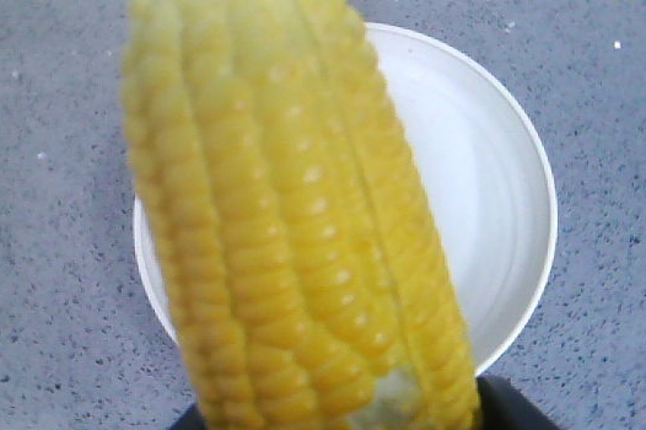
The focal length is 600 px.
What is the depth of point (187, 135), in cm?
8.2
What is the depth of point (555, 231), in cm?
27.2
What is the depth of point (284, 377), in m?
0.085
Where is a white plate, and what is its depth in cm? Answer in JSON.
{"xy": [479, 150], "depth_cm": 30.2}
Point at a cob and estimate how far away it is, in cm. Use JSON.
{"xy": [317, 320], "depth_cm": 8.4}
